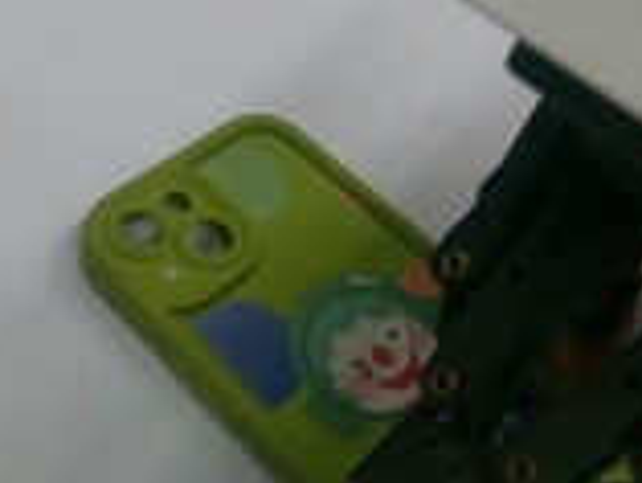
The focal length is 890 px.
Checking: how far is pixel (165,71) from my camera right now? The camera is 0.281 m from pixel (165,71).
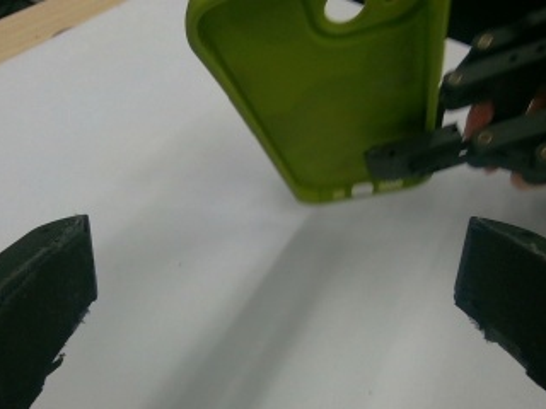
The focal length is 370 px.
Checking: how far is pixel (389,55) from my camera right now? The camera is 0.141 m from pixel (389,55).
